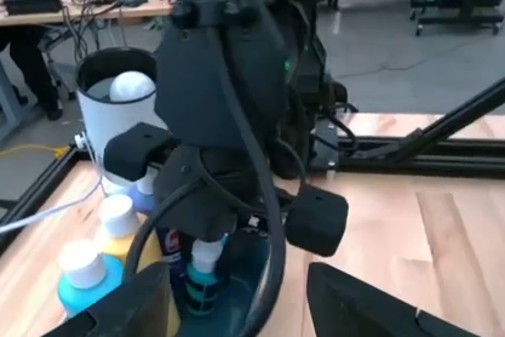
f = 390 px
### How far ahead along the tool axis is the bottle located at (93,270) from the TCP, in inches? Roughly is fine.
About 6 in, forward only.

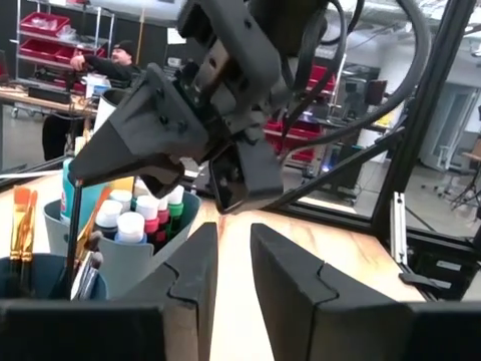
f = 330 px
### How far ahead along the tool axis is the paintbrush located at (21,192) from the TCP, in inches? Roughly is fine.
About 4 in, forward only.

